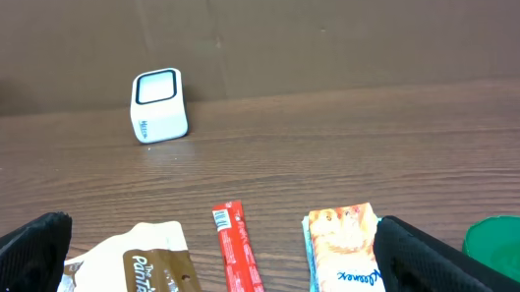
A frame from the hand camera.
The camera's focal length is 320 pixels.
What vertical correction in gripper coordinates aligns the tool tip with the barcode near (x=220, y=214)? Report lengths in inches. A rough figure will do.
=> The up/down offset of the barcode near (x=220, y=214) from the tool axis, in the end effector's frame, is 7 in down.
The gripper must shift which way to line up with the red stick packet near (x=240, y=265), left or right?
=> I'd say right.
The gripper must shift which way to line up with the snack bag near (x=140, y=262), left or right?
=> I'd say left.
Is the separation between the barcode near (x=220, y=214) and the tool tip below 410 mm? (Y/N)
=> Y.
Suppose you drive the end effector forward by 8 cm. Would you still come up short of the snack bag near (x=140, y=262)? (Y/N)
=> Y.
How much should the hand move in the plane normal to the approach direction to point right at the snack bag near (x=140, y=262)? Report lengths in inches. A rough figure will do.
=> Move the gripper 3 in to the left and 7 in down.
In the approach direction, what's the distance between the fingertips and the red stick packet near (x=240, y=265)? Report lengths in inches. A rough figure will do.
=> 5 in ahead.
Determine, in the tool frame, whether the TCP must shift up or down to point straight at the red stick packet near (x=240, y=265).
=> It's down.
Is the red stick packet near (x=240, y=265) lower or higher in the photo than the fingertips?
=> The red stick packet near (x=240, y=265) is lower in the photo.
